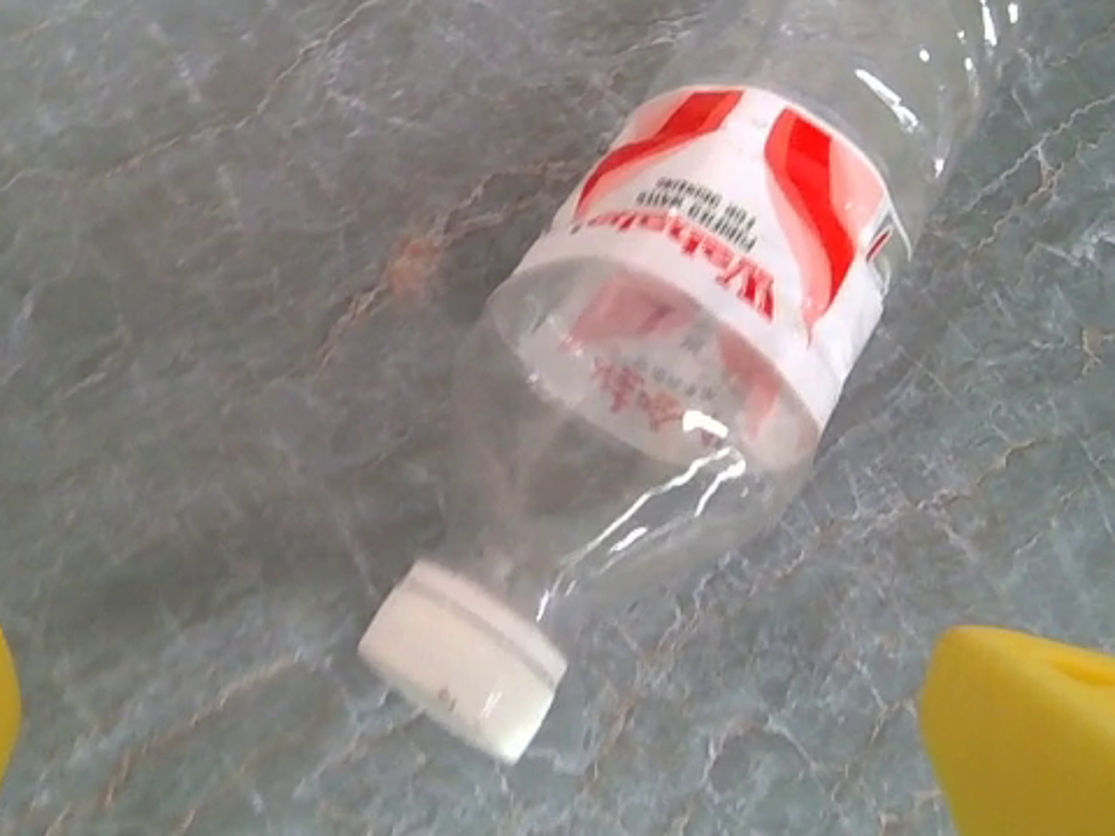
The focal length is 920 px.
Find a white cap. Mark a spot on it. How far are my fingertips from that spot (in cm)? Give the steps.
Where the fingertips would meet: pixel (467, 667), depth ≈ 9.4 cm
White cap: pixel (463, 653), depth ≈ 13.9 cm
Ahead = object depth - fingertip depth = 13.9 - 9.4 = 4.5 cm
Right of the fingertips ≈ 0.0 cm
Down from the fingertips ≈ 1.5 cm
Distance = √(ahead² + right² + down²) = √(4.5² + 0.0² + 1.5²) = 4.7 cm
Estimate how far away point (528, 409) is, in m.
0.159
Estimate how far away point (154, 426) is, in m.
0.182
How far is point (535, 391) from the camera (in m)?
0.158
